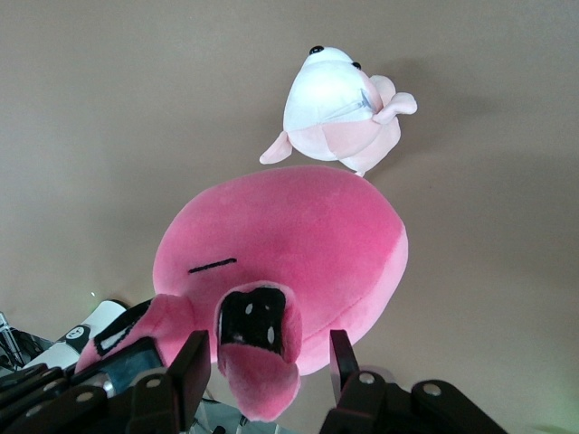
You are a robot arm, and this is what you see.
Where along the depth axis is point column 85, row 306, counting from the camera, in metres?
0.981 m.
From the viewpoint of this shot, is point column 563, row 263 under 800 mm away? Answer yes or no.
Yes.
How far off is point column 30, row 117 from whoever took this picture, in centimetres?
75.6 cm.
